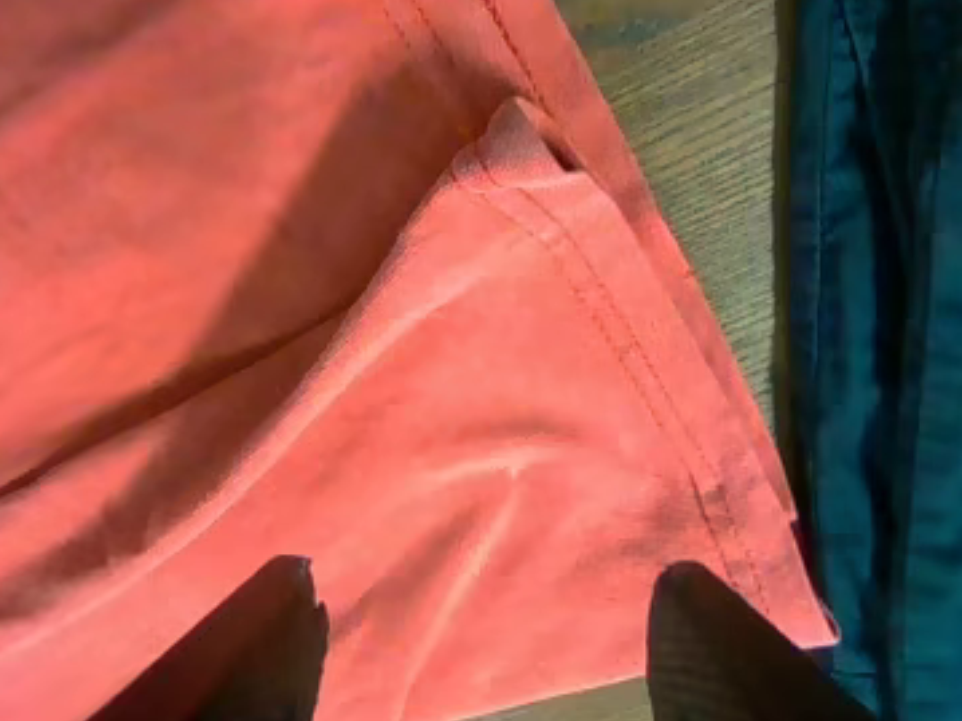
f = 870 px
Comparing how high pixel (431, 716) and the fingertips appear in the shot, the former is lower.
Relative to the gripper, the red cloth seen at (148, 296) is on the left.
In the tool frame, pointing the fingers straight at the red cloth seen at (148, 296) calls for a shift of 8.7 cm to the left and 2.5 cm down.
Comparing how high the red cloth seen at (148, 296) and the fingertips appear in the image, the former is higher.
